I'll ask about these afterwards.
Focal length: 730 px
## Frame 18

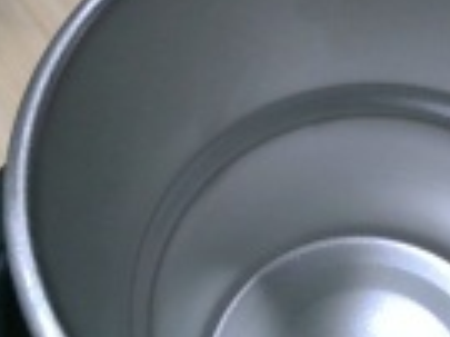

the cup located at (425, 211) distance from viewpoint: 11.1 centimeters.
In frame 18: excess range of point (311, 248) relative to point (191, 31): 3.1 centimeters.
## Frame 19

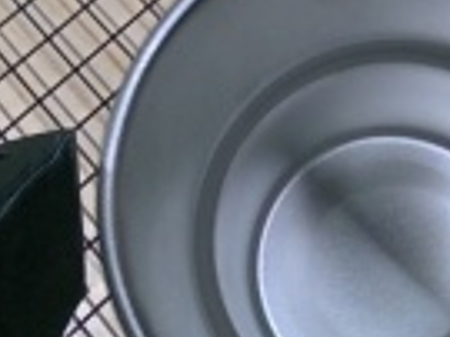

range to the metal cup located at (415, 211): 10.1 centimeters.
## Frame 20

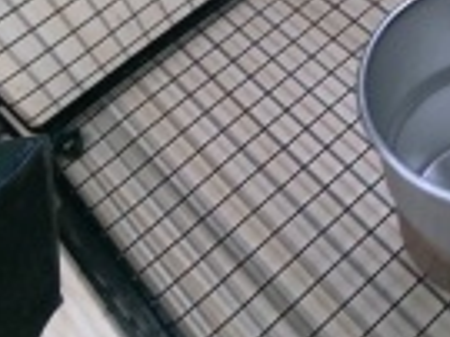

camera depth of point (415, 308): 25.2 centimeters.
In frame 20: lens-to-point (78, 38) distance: 36.3 centimeters.
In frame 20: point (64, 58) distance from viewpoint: 36.3 centimeters.
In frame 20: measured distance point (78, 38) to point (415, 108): 19.1 centimeters.
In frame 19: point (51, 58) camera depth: 20.6 centimeters.
